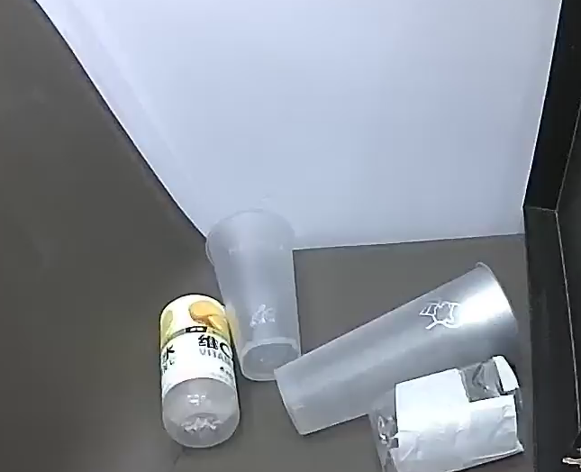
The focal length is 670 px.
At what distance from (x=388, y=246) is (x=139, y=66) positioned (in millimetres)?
315

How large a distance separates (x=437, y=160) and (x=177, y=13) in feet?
0.951

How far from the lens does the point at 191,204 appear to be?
29.57 inches

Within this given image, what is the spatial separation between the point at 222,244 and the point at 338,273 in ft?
0.392

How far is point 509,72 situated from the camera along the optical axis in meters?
0.583

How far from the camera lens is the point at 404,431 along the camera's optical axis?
16.54 inches

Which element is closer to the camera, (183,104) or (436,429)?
(436,429)

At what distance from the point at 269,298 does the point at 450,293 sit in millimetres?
163

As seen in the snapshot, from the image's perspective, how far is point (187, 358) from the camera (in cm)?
52.8

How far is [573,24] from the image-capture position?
531 mm

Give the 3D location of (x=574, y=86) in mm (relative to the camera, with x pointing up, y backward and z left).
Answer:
(145, -565, -253)

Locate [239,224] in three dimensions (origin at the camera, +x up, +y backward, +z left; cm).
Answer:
(1.1, -62.9, 4.8)

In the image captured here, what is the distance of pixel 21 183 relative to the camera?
0.519m

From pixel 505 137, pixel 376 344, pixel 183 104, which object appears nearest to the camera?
pixel 376 344

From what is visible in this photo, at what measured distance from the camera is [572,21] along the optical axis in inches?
20.82

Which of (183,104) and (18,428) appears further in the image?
(183,104)

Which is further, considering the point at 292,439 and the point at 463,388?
the point at 292,439

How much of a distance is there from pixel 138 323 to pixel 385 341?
23.1 centimetres

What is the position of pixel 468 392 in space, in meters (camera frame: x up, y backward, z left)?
(-0.102, -0.429, -0.120)

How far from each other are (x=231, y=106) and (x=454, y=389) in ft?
1.229

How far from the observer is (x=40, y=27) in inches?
22.84

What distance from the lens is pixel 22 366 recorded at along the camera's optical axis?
0.468m

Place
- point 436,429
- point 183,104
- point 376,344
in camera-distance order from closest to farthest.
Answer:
1. point 436,429
2. point 376,344
3. point 183,104
